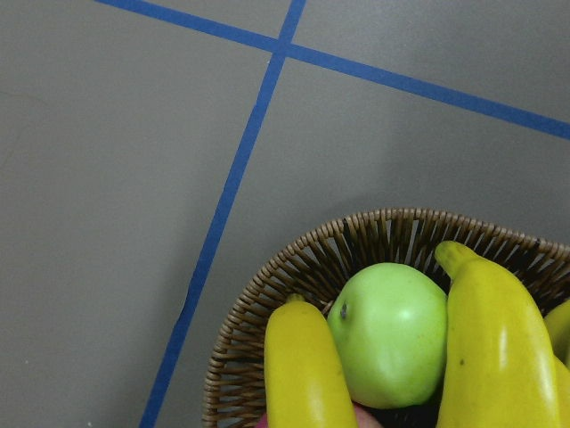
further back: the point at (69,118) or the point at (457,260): the point at (69,118)
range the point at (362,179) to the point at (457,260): 10cm
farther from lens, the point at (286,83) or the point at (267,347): the point at (286,83)
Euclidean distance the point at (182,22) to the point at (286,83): 9cm
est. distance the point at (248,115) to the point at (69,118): 13cm
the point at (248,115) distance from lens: 28cm
